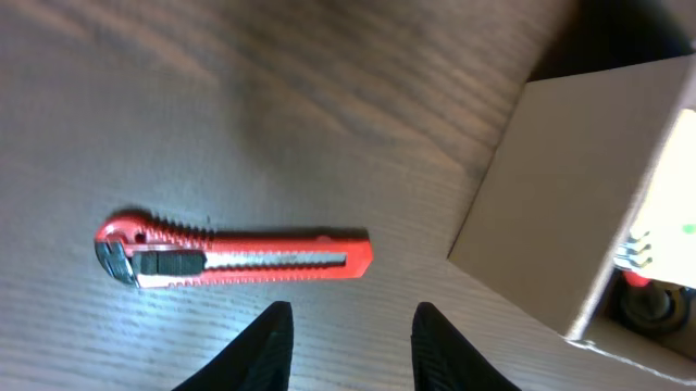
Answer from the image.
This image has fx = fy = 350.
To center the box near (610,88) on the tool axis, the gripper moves 12.8 centimeters to the right and 4.4 centimeters up.
